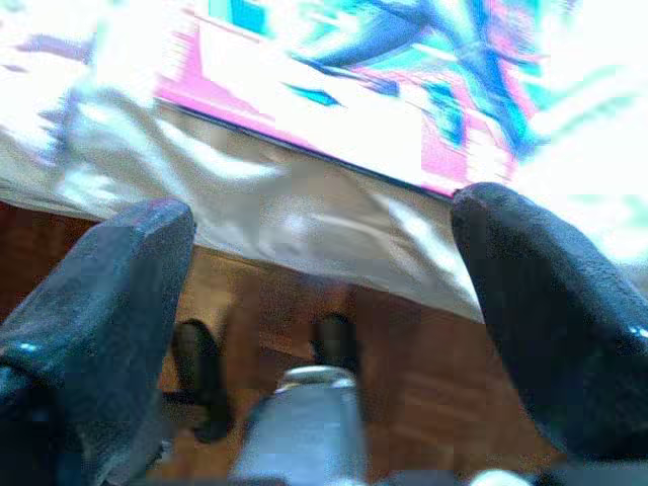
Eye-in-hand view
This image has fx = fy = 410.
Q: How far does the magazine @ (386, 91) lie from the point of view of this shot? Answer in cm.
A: 23.4 cm
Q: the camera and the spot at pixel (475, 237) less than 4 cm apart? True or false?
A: false
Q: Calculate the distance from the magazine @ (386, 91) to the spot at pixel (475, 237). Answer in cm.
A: 16.6 cm
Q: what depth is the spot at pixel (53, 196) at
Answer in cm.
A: 29.9 cm
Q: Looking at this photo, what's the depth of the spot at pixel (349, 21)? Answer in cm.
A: 23.7 cm
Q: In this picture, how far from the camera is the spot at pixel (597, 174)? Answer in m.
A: 0.231 m
